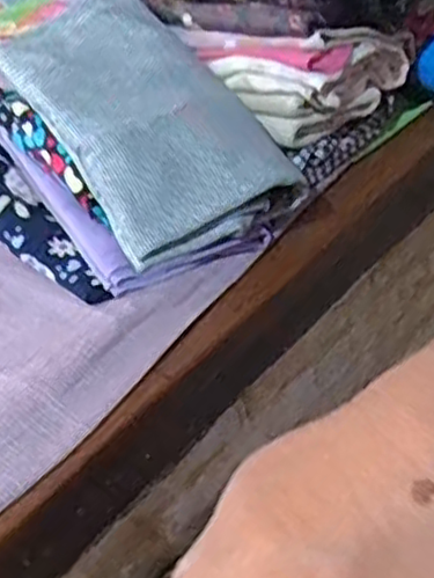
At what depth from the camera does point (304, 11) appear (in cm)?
68.8

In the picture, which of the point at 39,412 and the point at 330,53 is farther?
the point at 330,53

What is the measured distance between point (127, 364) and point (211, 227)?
0.420 feet

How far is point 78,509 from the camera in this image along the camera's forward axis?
0.55 metres

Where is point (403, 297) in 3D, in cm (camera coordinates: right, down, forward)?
(24.2, 1.1, 98.6)

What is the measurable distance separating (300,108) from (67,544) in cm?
41.1

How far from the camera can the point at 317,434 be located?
24.1cm

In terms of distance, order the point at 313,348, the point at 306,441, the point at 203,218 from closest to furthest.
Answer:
the point at 306,441 < the point at 203,218 < the point at 313,348

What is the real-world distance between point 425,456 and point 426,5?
2.237ft

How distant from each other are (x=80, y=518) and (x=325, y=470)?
0.38 m

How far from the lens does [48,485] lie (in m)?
0.51

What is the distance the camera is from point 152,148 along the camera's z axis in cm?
63.5

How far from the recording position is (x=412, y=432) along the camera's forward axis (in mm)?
215

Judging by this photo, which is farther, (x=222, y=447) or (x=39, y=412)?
(x=222, y=447)

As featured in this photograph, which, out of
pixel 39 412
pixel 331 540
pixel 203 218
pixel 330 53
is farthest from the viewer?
pixel 330 53

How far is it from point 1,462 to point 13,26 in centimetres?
78.8

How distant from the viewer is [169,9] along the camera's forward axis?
30.68 inches

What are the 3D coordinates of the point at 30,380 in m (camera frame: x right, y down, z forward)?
(-0.131, 0.066, 0.549)

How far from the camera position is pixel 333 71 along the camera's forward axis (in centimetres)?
69.9

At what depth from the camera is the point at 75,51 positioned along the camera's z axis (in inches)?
29.15

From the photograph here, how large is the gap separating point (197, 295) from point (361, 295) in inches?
14.46

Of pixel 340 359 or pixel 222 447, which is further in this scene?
pixel 340 359

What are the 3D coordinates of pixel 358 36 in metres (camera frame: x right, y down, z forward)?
(0.128, -0.223, 0.721)
